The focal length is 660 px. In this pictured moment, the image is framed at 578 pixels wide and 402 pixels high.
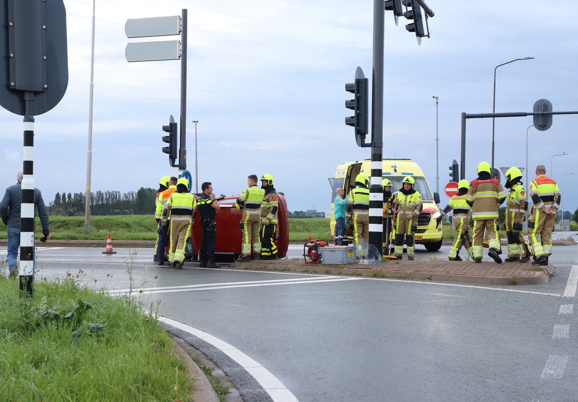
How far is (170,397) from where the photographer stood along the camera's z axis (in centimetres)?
404

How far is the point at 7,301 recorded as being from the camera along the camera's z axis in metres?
6.82

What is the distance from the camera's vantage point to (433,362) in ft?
18.3

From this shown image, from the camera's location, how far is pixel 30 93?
6238 millimetres

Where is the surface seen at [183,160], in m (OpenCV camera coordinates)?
(-2.90, -1.11, 18.25)

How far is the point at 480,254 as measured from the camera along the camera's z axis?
44.2ft

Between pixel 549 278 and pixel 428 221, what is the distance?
24.2 ft

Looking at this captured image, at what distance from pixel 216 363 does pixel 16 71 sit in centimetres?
324

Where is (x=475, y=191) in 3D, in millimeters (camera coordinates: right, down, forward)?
(3759, -192, 13406)

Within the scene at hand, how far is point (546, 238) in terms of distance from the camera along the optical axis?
1298 centimetres

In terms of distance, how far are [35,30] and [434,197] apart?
1345cm

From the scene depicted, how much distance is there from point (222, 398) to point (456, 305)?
14.9 feet

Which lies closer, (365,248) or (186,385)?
(186,385)

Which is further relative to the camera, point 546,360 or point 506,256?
point 506,256

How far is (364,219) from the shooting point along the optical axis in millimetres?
15109

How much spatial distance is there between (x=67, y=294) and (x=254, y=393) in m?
3.60

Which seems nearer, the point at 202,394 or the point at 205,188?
the point at 202,394

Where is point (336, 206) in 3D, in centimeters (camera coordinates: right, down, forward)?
(132, 16, 1827)

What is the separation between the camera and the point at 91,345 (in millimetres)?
5086

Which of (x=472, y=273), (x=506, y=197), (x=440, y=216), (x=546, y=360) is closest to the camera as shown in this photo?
(x=546, y=360)

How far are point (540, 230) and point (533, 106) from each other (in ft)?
40.4

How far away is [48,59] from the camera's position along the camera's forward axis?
6355 millimetres

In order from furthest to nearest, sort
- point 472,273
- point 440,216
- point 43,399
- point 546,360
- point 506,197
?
point 440,216 > point 506,197 > point 472,273 > point 546,360 > point 43,399
